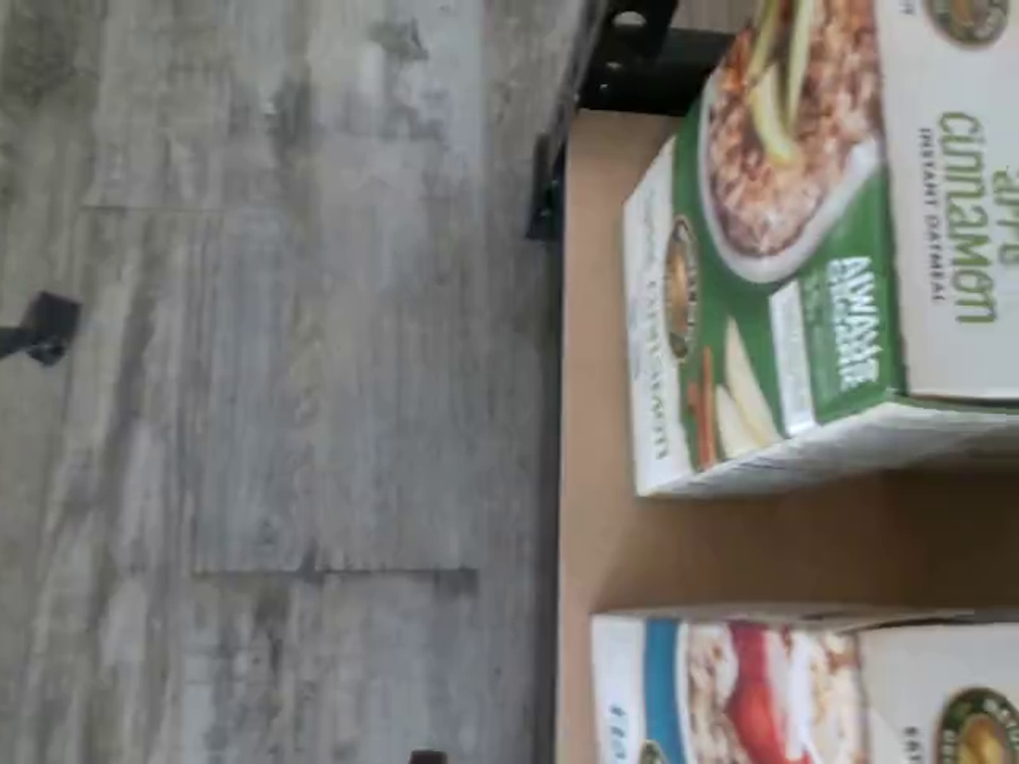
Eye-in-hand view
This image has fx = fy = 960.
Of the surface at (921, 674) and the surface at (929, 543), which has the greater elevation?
The surface at (921, 674)
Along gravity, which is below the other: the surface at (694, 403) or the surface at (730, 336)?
The surface at (694, 403)
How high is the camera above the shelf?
39.1 cm
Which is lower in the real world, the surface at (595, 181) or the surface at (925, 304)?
The surface at (595, 181)
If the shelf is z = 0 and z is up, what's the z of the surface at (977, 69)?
20.4 cm
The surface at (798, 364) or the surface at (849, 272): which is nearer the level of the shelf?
The surface at (798, 364)
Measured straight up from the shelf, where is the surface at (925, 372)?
20.4 cm
